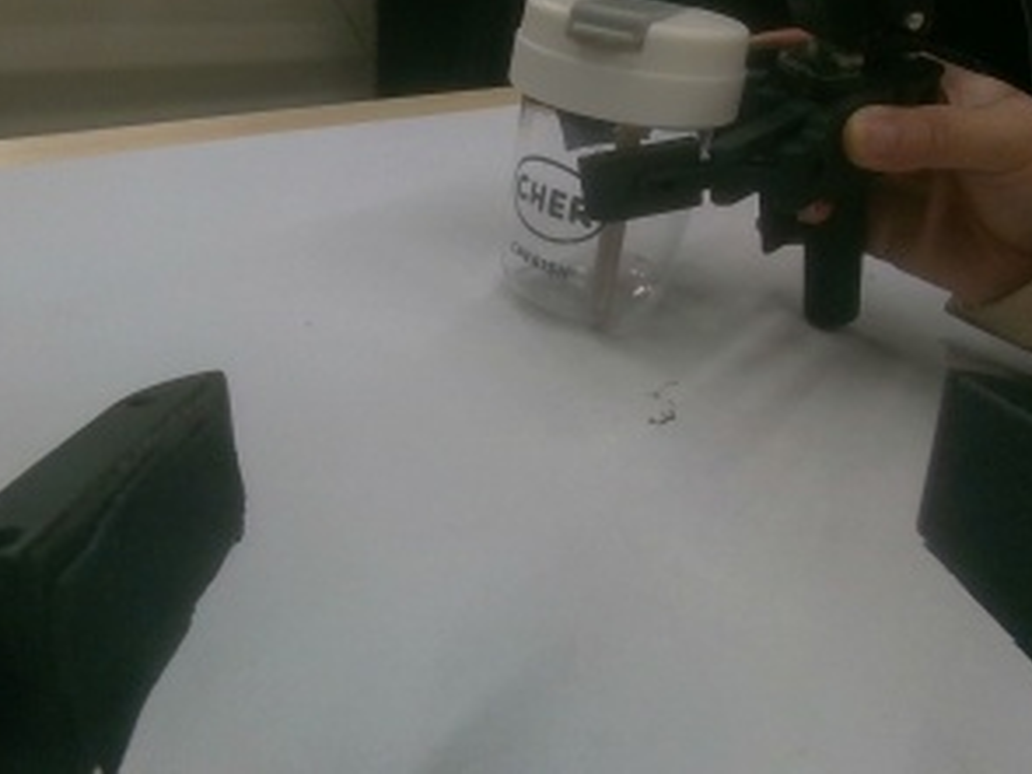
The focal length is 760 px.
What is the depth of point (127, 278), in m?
0.29
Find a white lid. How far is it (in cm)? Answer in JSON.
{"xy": [631, 61], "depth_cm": 23.7}
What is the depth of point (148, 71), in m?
1.49
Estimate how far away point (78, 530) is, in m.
0.06
